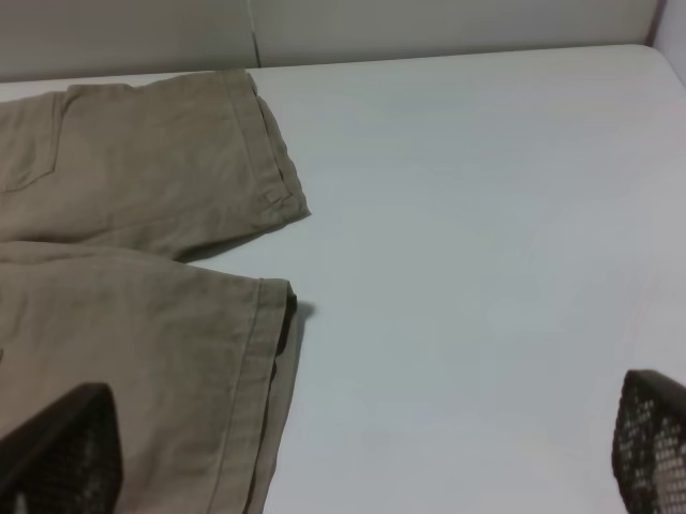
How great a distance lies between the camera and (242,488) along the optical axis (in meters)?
0.344

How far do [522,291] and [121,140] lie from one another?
0.337m

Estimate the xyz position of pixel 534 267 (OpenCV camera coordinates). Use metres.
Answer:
(0.130, 0.004, 0.436)

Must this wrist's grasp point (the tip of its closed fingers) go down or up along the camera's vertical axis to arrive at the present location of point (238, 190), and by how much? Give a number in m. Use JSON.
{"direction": "up", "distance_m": 0.086}

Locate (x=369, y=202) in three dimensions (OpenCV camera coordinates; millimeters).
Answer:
(22, -45, 494)

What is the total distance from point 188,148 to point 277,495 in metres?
0.312

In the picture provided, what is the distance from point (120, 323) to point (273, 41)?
0.370 m

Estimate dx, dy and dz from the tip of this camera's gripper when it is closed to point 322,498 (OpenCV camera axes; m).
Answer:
(-0.014, 0.091, 0.213)

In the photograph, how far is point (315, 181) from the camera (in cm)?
51.7

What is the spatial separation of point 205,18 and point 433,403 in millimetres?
457

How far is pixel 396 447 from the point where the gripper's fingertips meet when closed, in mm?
241

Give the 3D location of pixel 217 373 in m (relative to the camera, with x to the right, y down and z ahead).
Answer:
(-0.073, 0.066, 0.381)

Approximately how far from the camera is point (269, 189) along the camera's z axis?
506mm

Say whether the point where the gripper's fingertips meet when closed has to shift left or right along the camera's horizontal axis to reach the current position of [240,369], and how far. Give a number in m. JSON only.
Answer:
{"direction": "left", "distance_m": 0.064}

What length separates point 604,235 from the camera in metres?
0.456

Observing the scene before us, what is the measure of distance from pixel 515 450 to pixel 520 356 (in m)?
0.062

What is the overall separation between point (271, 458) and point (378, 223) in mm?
193

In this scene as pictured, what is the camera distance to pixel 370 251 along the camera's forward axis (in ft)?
1.495

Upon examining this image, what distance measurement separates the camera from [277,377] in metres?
0.392

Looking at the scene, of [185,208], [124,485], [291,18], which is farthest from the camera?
[291,18]

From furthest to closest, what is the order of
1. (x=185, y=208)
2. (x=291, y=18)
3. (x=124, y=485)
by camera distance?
(x=291, y=18) > (x=185, y=208) > (x=124, y=485)

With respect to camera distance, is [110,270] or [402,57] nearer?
[110,270]

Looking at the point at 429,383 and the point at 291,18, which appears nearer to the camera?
the point at 429,383

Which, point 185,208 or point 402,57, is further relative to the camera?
point 402,57

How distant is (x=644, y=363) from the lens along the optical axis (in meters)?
0.384

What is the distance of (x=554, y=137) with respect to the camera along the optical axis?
1.777 ft

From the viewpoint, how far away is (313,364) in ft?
1.278
